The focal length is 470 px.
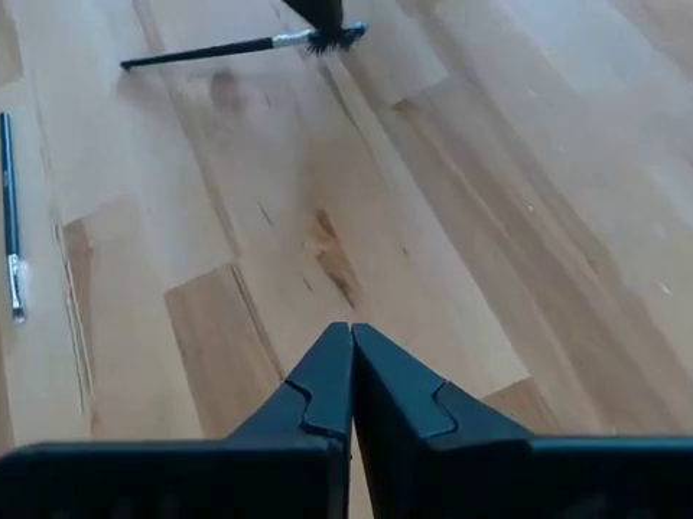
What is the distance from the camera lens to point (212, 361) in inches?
7.92

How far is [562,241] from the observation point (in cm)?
20.2

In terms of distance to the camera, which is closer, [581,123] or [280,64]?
[581,123]

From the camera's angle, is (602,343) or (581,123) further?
(581,123)

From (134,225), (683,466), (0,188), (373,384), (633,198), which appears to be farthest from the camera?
(0,188)

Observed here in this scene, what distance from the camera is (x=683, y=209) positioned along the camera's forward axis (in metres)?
0.200

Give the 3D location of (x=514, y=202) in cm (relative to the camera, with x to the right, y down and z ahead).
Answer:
(7.3, -2.5, 21.1)

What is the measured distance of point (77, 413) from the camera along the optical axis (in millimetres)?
200

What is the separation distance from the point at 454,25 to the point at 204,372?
217mm

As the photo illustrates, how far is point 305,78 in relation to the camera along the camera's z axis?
25.3cm

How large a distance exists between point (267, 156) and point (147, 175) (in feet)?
0.220

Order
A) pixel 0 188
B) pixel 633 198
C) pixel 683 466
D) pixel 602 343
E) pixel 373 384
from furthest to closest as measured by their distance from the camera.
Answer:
pixel 0 188
pixel 633 198
pixel 602 343
pixel 373 384
pixel 683 466

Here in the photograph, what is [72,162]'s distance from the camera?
0.255m

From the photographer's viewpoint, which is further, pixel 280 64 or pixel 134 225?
pixel 280 64

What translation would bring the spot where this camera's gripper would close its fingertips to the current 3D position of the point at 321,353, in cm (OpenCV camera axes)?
(-0.7, -0.2, -2.3)

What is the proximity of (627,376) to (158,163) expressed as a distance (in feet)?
0.773

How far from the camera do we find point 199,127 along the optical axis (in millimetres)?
251

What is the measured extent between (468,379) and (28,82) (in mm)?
315

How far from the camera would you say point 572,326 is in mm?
188

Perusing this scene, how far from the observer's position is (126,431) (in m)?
0.194

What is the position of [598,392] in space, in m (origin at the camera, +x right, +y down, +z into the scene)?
(0.092, 0.049, 0.178)

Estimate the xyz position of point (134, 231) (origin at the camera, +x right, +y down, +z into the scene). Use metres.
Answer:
(-0.109, -0.014, 0.232)

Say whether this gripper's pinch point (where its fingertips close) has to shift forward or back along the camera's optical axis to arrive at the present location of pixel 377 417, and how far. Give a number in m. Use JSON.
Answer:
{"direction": "back", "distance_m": 0.030}

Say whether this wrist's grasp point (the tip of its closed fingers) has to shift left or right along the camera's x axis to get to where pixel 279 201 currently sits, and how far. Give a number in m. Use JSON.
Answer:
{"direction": "left", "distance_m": 0.035}

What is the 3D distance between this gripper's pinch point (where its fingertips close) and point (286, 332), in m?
0.097

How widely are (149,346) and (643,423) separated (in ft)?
0.652
